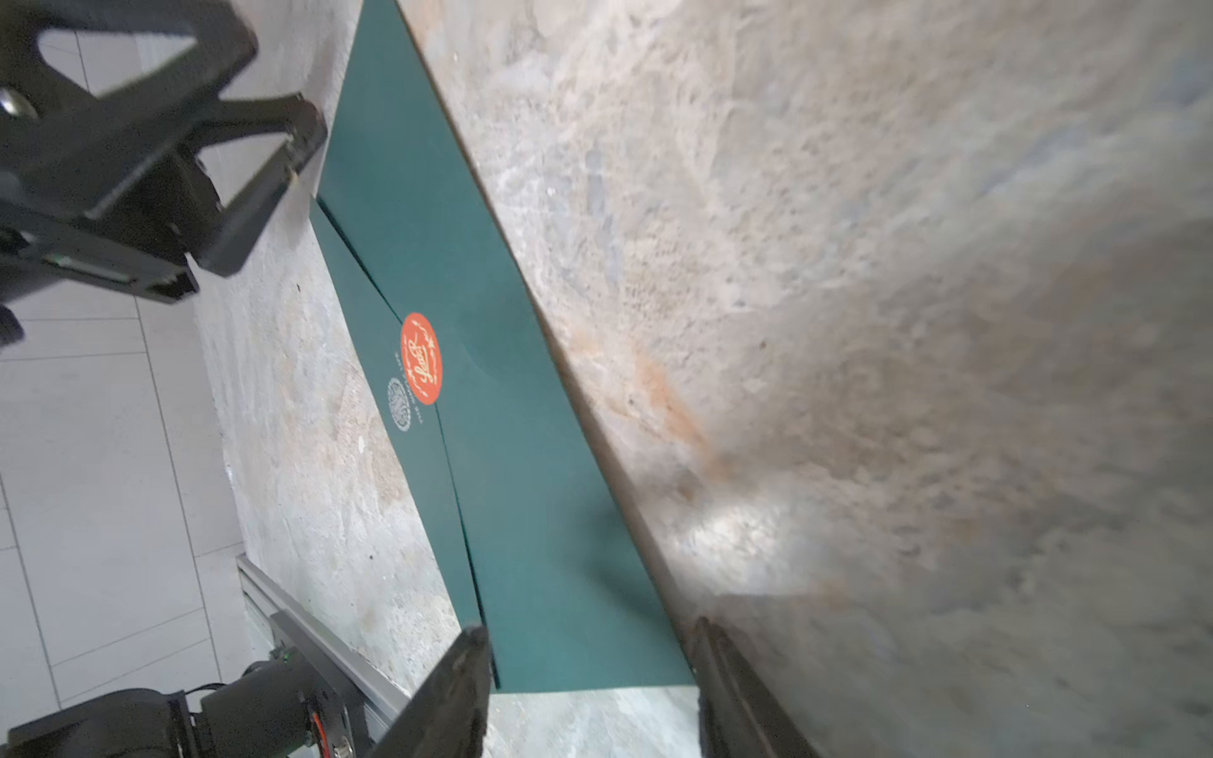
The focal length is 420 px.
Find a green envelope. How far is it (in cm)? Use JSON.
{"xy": [541, 566], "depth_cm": 13.0}
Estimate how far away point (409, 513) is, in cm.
19.2
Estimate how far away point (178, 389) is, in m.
0.527
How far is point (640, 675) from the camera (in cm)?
10.9
